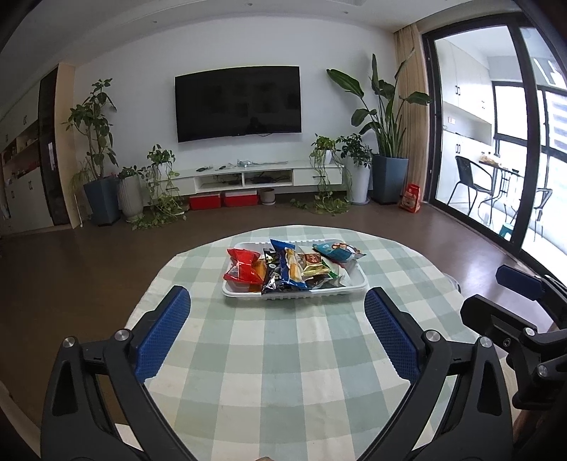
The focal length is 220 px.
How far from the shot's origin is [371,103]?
7.544 feet

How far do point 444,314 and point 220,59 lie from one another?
9.010 ft

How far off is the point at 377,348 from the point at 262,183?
7.093ft

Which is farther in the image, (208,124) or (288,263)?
(208,124)

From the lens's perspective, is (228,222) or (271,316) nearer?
(271,316)

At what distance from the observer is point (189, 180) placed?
2053 millimetres

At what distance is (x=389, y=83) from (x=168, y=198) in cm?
310.1

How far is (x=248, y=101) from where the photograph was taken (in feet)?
6.80

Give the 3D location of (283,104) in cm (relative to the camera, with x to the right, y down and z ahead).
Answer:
(7.6, -135.6, 215.4)

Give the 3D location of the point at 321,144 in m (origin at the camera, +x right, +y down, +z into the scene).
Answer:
(0.494, -0.933, 2.292)

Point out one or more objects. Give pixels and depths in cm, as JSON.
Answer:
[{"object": "snack packets", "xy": [287, 271], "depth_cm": 39.3}, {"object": "checked tablecloth", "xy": [283, 354], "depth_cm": 29.8}, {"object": "white tray", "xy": [293, 295], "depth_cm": 39.3}]

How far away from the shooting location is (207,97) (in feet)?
6.47

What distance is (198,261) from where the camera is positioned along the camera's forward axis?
545mm

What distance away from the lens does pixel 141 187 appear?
2010mm

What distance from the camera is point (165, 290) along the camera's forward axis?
1.412 feet

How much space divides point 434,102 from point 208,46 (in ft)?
9.69

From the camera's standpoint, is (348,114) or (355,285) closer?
(355,285)

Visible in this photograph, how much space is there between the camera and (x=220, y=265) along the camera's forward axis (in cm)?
53.2
